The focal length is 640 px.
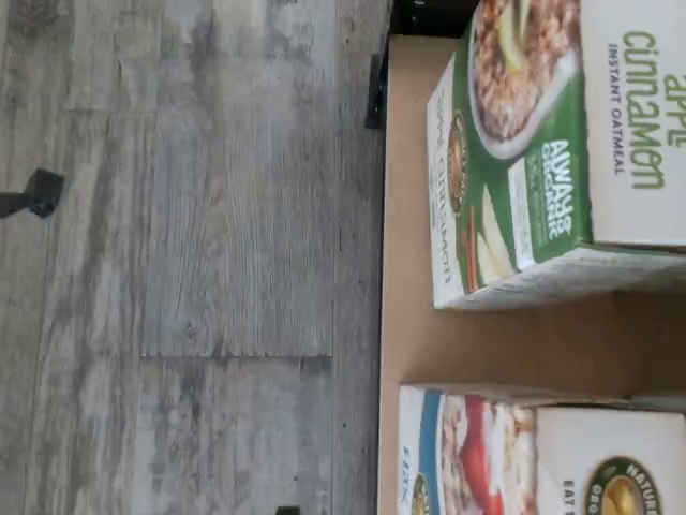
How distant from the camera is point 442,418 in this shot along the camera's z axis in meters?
0.26

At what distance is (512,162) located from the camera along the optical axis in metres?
0.23

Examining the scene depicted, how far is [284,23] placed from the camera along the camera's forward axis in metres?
0.49

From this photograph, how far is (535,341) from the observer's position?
37.9 centimetres

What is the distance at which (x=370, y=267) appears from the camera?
18.25 inches

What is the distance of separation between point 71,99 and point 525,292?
1.214ft

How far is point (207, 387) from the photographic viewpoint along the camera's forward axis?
17.52 inches

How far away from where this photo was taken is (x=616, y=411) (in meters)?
0.18

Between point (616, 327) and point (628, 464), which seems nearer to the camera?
point (628, 464)

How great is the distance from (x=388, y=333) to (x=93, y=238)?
0.746ft

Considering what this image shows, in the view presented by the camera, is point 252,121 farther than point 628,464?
Yes

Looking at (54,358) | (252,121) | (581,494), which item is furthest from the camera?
(252,121)

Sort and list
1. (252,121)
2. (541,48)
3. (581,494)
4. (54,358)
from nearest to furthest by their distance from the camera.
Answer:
(581,494), (541,48), (54,358), (252,121)

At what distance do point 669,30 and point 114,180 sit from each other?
1.253 feet

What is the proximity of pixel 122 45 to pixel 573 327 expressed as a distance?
0.38m

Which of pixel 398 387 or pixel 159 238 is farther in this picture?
pixel 159 238

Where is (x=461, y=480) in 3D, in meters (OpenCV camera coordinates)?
(0.039, 0.075, 0.232)

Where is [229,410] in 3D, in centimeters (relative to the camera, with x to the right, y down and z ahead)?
(-8.4, 9.6, 44.3)

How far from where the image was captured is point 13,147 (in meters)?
0.47

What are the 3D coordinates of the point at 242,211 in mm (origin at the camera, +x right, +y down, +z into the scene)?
(-79, -42, 468)

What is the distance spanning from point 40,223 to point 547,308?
0.35 meters

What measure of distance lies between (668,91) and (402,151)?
0.22 metres

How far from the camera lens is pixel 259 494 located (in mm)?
435
